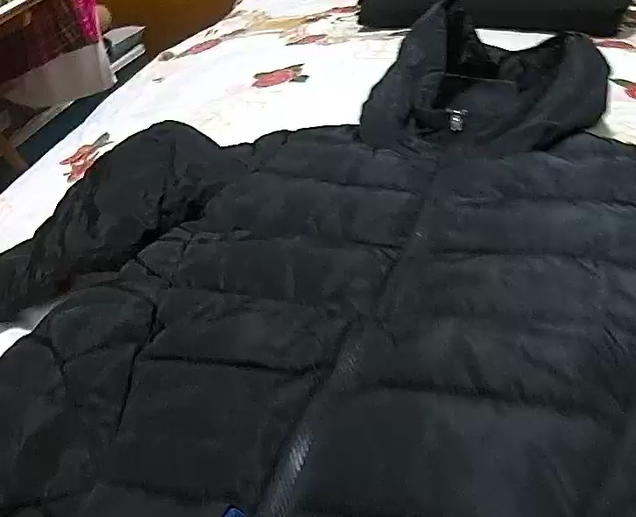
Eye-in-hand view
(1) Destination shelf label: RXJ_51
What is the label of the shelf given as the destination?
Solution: RXJ_51
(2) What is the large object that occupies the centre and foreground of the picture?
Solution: A black puffer jacket
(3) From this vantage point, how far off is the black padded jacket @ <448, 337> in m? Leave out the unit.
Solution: 0.272
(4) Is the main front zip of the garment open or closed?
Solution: Closed
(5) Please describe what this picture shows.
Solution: A black quilted jacket with a high collar is laid out on a white bed covering patterned with red flowers.
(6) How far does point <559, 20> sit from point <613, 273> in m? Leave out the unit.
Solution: 0.773
